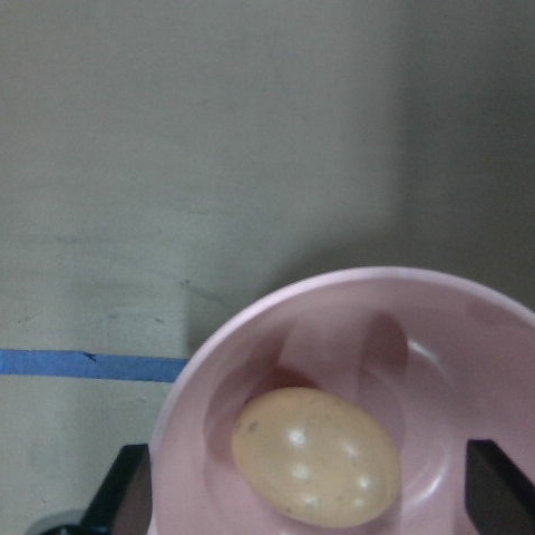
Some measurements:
To aim directly at the pink bowl at (443, 357), the end effector must shift, in its own camera frame, up.
The lateral offset of the brown egg at (311, 451) from the gripper fingertips is 0.3 centimeters to the right.
The left-right offset of the pink bowl at (443, 357) with respect to the end effector is 5.2 centimeters to the right.
The image puts the brown egg at (311, 451) at a depth of 16.8 centimeters.
